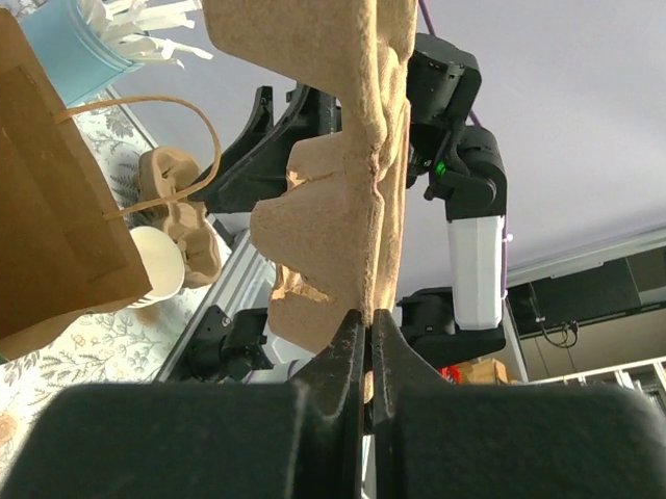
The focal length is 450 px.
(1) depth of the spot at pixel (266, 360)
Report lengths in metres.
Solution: About 0.639 metres.
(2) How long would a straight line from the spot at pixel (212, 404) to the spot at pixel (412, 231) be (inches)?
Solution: Straight line: 33.1 inches.
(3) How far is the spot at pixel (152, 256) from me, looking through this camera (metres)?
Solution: 0.543 metres from the camera.
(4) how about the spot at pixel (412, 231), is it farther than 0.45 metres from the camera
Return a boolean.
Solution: true
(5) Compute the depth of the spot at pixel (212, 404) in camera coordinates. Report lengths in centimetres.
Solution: That's 3.4 centimetres.
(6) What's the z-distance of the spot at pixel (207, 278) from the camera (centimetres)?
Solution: Close to 69.8 centimetres.
